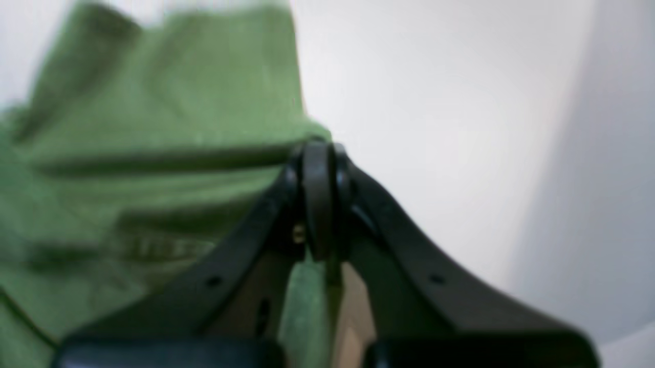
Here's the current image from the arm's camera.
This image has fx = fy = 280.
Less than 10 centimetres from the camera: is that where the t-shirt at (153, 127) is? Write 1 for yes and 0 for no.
0

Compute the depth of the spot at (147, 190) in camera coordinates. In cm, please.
About 15.3 centimetres.

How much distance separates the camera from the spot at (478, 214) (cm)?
Roughly 16.4 centimetres from the viewpoint.

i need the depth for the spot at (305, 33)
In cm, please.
Its depth is about 17.1 centimetres.

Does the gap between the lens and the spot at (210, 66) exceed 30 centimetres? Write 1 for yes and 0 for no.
0

